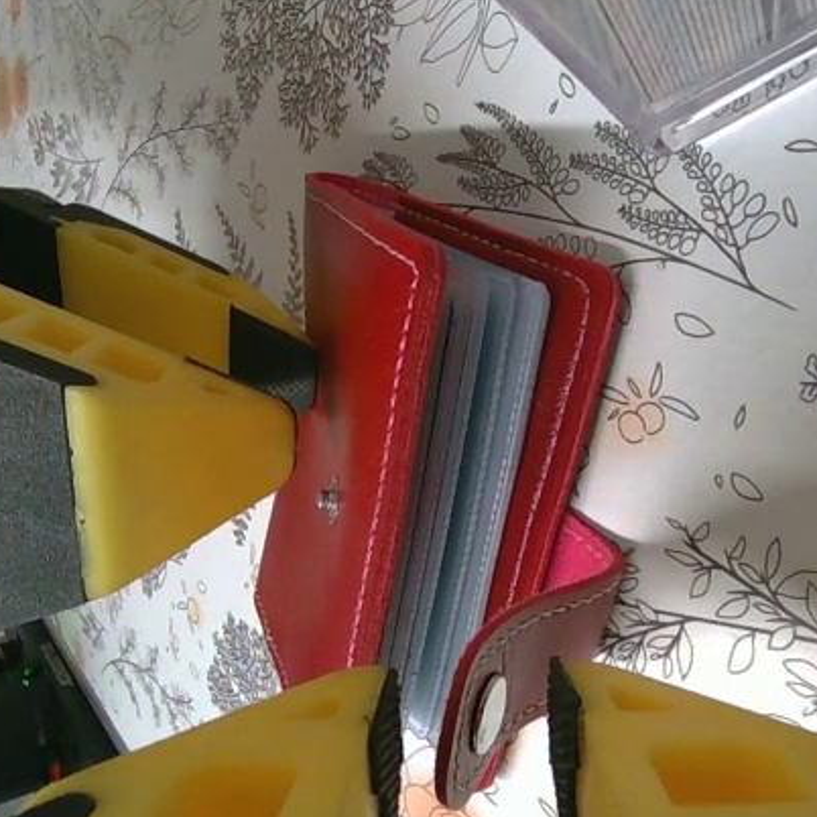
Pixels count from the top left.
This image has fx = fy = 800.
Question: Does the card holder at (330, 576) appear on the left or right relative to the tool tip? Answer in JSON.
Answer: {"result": "left"}

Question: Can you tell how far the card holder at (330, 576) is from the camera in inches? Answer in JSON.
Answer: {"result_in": 5.5}

